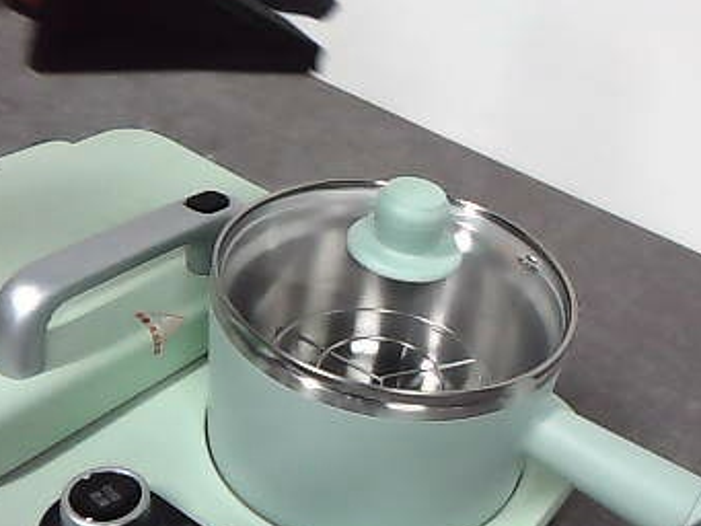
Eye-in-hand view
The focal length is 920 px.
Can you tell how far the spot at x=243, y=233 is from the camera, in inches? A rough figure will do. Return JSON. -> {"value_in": 17}
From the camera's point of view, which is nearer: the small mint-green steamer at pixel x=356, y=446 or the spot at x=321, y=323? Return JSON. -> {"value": "small mint-green steamer at pixel x=356, y=446"}
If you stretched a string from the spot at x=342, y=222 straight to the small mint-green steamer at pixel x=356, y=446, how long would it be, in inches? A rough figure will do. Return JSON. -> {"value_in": 5}
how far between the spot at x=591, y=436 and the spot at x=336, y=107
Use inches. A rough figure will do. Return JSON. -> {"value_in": 22}
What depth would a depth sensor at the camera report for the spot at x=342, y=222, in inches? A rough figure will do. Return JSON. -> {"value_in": 17}
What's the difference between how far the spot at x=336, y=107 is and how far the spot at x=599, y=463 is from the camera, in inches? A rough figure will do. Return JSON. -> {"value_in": 20}
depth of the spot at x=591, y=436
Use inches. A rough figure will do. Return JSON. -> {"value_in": 15}
